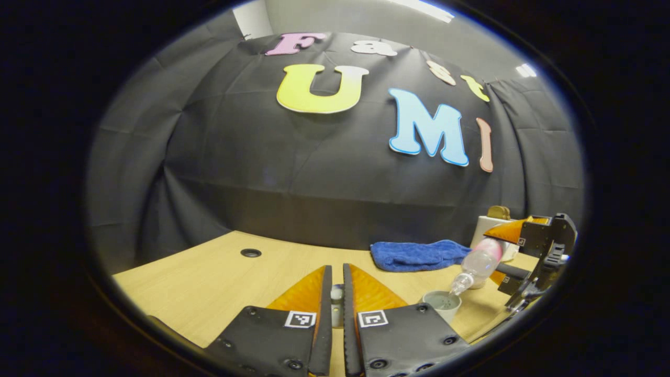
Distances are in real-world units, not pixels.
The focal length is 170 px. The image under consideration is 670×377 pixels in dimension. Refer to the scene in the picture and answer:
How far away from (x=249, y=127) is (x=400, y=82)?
651 millimetres

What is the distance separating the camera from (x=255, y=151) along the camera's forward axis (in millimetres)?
496

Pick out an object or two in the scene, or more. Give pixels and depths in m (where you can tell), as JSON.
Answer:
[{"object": "teapot lid", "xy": [337, 301], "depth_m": 0.080}, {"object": "blue towel", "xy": [416, 254], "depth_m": 0.430}, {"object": "white toaster", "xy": [481, 227]}, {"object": "wooden table", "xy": [220, 283], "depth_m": 0.204}, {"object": "tilted bottle", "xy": [479, 265]}]

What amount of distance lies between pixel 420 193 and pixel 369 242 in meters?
0.259

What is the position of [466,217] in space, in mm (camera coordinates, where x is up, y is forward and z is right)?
(-117, 538, 556)

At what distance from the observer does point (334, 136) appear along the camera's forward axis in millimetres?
517

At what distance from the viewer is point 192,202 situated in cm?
46.6

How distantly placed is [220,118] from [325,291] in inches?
28.00

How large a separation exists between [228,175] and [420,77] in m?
0.963

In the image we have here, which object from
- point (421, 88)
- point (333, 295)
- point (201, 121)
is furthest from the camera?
point (421, 88)

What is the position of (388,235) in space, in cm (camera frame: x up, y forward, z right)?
(-16.9, 53.8, 18.7)

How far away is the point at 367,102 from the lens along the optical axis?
525 millimetres

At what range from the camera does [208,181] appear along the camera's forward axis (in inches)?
18.94

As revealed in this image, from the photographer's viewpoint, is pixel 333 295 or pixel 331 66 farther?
pixel 331 66

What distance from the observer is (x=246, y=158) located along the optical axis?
495 mm

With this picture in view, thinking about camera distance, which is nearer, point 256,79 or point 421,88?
point 256,79

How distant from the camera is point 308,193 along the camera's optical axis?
516 mm

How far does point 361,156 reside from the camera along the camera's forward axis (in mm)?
522
